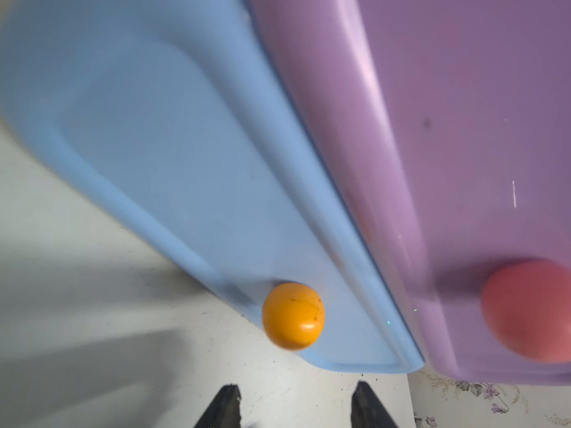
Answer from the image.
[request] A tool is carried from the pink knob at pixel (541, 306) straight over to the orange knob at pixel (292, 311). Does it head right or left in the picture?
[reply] Left
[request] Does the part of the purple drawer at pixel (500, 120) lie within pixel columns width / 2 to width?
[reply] Yes
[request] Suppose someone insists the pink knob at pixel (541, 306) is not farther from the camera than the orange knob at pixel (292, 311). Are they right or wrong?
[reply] Right
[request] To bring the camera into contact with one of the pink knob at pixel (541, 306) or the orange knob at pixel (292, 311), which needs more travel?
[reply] The orange knob
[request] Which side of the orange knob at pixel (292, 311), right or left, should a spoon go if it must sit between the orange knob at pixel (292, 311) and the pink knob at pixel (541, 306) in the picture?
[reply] Right
